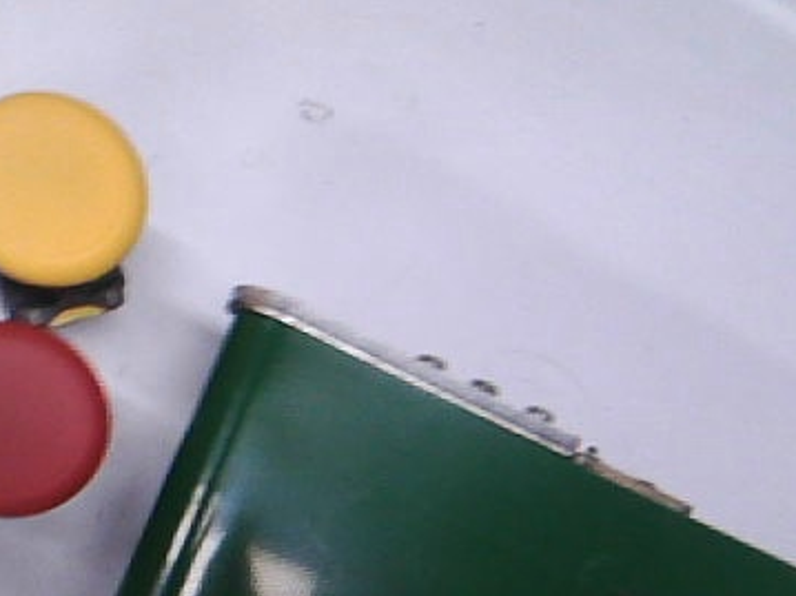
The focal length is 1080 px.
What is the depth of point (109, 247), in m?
0.215
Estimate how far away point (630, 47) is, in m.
0.330
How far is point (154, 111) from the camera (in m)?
0.293
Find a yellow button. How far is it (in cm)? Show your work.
Pixel: (45, 180)
Edges: (45, 94), (45, 284)
Apparent span = 284 - 94 = 190 px
Real span ≈ 3.7 cm
Depth = focal length · real span / apparent span = 1080 · 3.7 / 190 = 21.0 cm
